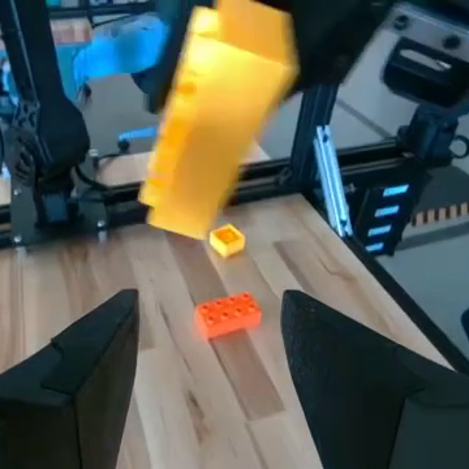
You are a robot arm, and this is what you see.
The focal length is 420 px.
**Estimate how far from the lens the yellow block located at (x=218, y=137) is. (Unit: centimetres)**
13.1 cm, roughly.

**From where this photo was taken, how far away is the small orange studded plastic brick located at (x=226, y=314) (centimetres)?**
About 45.1 cm.

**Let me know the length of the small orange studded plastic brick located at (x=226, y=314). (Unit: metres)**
Maybe 0.068 m.

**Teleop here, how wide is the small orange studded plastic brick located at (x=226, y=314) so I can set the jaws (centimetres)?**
Approximately 3.6 cm.

